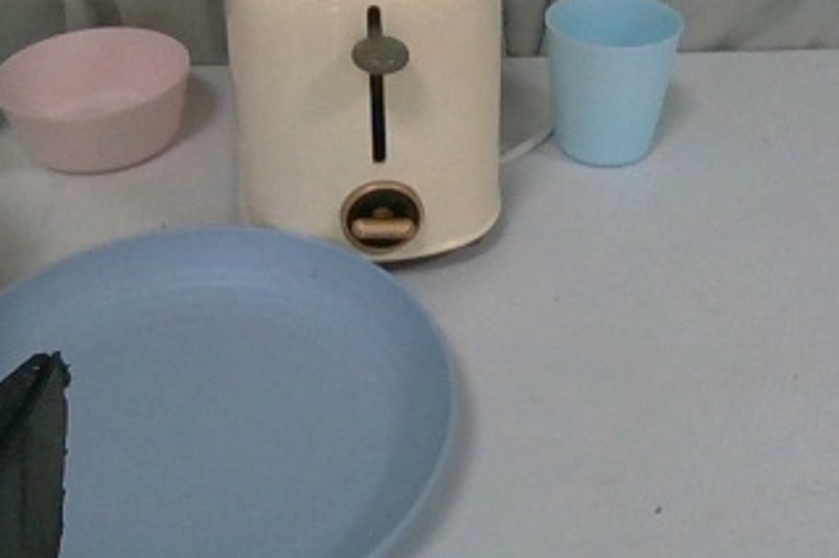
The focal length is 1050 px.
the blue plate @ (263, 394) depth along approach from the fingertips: 26 centimetres
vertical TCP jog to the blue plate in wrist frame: down 26 centimetres
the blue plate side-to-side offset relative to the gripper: left 5 centimetres
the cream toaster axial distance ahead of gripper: 33 centimetres
